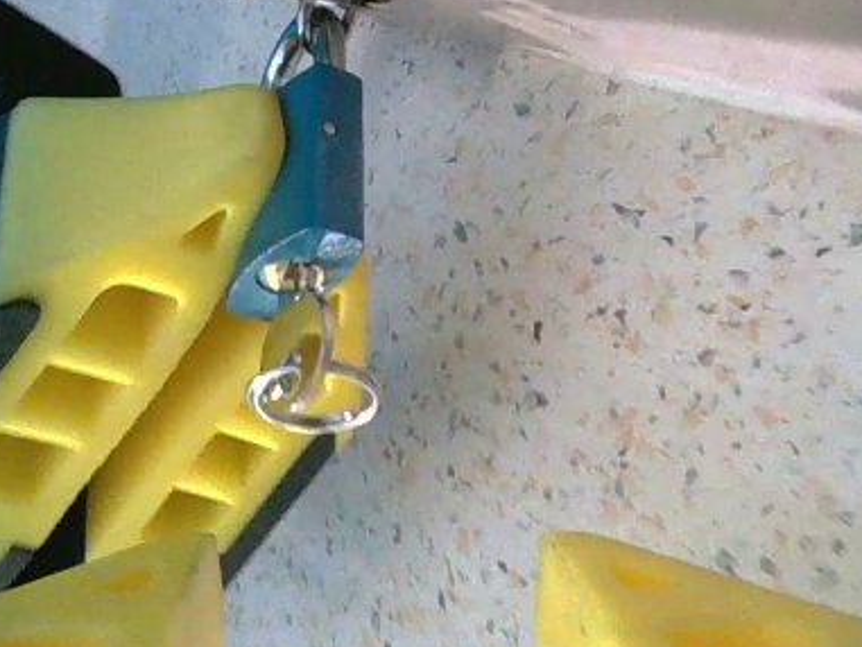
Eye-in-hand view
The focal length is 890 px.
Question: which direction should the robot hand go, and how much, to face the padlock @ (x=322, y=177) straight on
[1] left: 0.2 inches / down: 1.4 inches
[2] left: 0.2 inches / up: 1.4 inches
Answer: 2

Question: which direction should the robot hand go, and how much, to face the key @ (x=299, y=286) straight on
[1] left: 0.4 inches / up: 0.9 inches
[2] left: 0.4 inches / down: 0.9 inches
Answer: 1

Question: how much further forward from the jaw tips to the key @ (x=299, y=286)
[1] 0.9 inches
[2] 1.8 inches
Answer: 1

